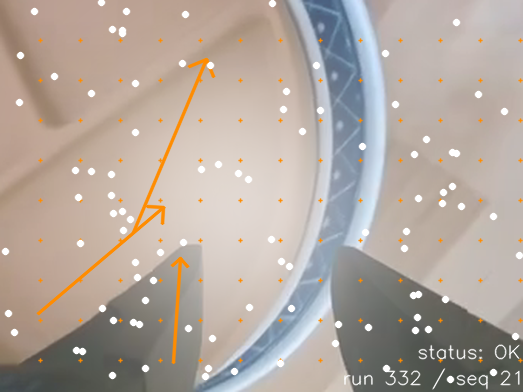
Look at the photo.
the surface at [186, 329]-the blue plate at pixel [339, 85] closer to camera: The surface at [186, 329]
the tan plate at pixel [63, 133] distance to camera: 7 inches
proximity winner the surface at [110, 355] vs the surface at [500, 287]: The surface at [110, 355]
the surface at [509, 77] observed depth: 7 inches
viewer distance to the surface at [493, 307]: 7 inches
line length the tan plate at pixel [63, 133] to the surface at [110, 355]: 5 inches
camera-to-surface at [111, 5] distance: 7 inches
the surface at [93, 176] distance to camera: 7 inches
